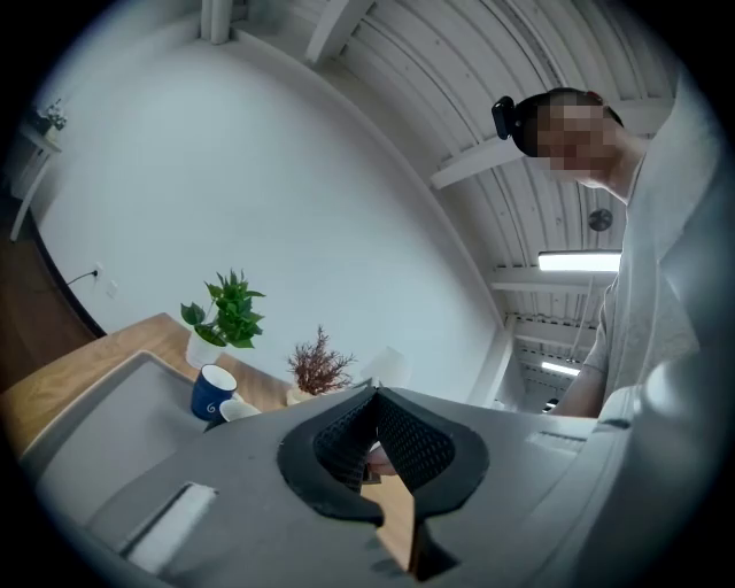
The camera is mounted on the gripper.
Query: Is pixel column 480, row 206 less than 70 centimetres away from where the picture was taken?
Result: Nope.
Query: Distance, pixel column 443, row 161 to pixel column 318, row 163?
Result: About 1272 millimetres.
